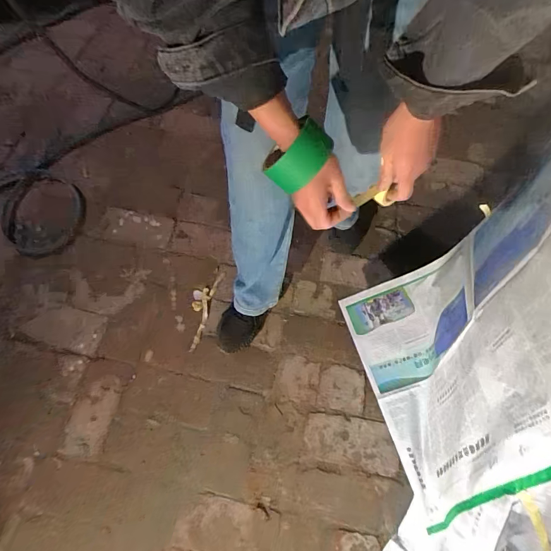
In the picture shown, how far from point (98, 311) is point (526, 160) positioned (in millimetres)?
1484

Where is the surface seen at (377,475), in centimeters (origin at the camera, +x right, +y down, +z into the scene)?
(23.7, 46.5, 82.5)

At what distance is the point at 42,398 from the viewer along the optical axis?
83.0cm

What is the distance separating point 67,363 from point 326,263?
73.0cm

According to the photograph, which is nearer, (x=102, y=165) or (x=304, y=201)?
(x=304, y=201)

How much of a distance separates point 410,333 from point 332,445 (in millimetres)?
331

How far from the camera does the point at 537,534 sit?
0.437m

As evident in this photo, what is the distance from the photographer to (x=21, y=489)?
0.737 meters

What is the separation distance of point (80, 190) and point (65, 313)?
1.395ft

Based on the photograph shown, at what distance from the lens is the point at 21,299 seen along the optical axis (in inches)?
37.21

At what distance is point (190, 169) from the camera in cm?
126.9

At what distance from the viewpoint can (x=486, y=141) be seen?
4.242ft

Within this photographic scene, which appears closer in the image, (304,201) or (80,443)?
(304,201)

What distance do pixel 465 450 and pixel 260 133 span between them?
631mm

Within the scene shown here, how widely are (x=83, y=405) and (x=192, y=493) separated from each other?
12.75 inches

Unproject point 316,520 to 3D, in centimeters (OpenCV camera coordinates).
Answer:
(9.0, 54.1, 78.4)

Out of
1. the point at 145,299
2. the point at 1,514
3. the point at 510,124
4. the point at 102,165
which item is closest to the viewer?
the point at 1,514

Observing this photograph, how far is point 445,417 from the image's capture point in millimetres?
703

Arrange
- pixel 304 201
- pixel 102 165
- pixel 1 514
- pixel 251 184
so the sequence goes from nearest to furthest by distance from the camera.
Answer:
pixel 304 201, pixel 251 184, pixel 1 514, pixel 102 165

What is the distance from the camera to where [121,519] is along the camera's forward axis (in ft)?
2.489

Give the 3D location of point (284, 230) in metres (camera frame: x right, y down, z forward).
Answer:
(0.019, -0.093, 0.741)

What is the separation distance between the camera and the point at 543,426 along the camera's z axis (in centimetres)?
45.0

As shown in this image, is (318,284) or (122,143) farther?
(122,143)
